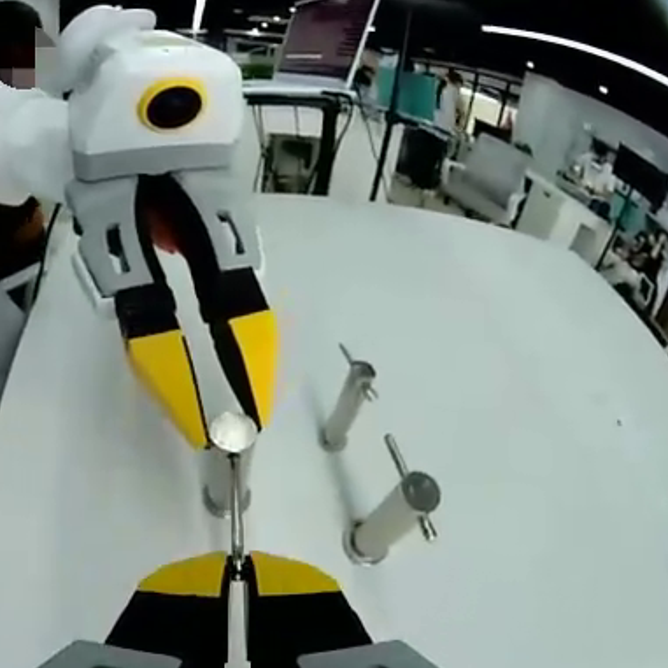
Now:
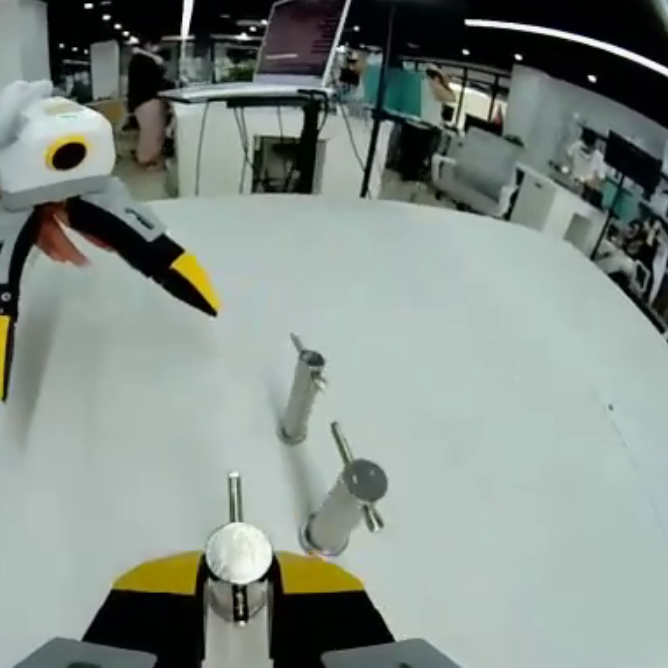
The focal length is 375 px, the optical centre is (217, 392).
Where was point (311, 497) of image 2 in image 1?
[353, 504]
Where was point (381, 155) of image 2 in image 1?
[392, 158]
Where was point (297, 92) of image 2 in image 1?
[321, 93]
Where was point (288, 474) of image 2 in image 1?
[329, 481]
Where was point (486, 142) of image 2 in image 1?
[496, 149]
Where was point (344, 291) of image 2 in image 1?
[373, 298]
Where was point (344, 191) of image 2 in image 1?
[355, 193]
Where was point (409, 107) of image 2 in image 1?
[422, 111]
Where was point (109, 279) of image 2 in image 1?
hidden
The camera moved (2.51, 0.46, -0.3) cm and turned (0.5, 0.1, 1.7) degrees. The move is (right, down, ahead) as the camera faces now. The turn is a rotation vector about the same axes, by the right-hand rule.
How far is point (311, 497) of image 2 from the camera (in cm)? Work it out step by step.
Match in image 1: (353, 504)
Lens distortion: too large to triangulate
Depth ≈ 19.3 cm
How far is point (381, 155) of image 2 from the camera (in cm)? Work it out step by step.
Match in image 1: (392, 158)
Lens distortion: too large to triangulate
Depth ≈ 159.5 cm
